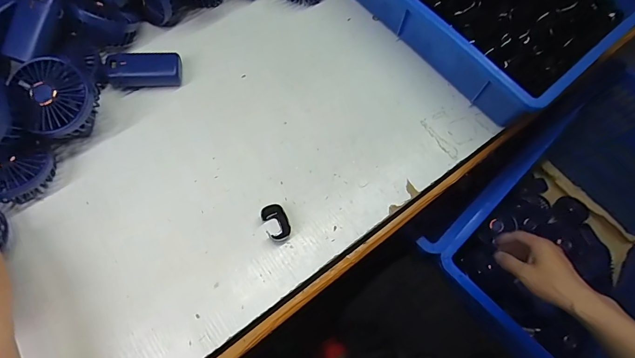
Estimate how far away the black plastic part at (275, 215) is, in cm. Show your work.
Edge pixels: (268, 205), (284, 239)
True size ≈ 4.5 cm
Apparent size = √((284 − 268)² + (239 − 205)²) = 38 px
Focal length ≈ 360 px
Depth = focal length × true size ÷ apparent size = 360 × 4.5 ÷ 38 = 42.6 cm
